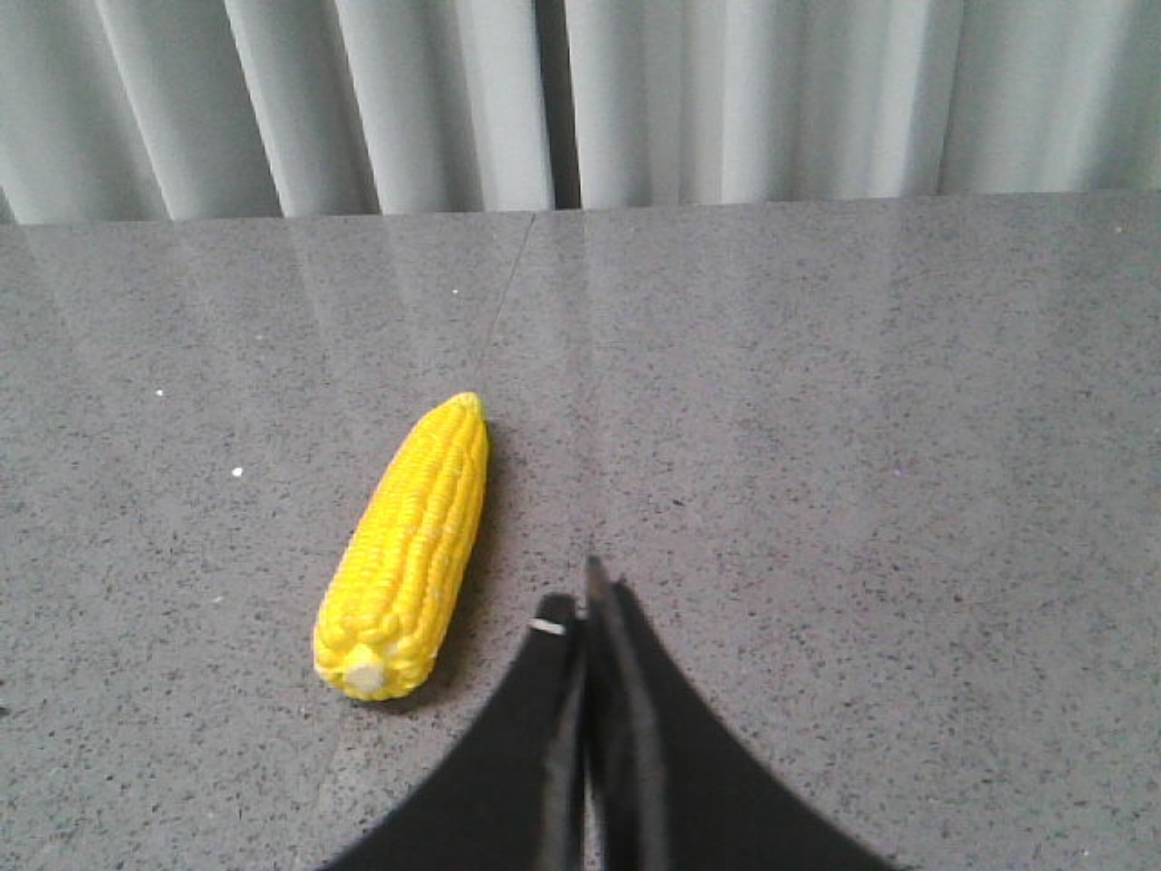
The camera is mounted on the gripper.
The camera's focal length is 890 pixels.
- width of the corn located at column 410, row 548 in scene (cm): 5
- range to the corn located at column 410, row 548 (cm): 34
